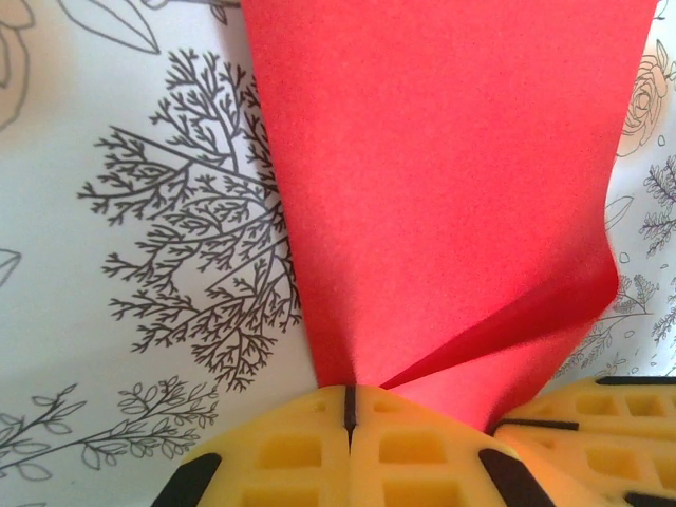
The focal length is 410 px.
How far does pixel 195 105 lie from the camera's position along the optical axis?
0.201 feet

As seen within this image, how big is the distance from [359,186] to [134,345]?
0.048 metres

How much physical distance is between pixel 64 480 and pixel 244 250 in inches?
1.95

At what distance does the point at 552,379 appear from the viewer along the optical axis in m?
0.135

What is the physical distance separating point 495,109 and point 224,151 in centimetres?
5.8

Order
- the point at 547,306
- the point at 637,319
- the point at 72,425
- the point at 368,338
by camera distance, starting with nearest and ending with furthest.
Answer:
the point at 72,425
the point at 368,338
the point at 547,306
the point at 637,319

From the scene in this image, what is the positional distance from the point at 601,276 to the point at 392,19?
10.4 cm

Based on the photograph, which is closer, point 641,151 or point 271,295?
point 271,295

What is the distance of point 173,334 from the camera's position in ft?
0.232

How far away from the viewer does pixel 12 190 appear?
54 mm

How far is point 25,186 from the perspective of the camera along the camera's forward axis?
2.15 inches

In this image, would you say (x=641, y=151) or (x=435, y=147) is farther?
(x=641, y=151)

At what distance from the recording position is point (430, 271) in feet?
0.305

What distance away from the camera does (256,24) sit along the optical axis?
0.061 m

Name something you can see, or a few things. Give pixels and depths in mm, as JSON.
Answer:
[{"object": "paper plane", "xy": [445, 191], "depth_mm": 88}]

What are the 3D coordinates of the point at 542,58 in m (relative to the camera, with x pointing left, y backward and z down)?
(-0.044, -0.088, -0.042)

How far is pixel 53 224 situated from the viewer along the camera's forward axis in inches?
2.26

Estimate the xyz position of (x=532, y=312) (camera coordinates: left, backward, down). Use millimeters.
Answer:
(-54, -116, 16)
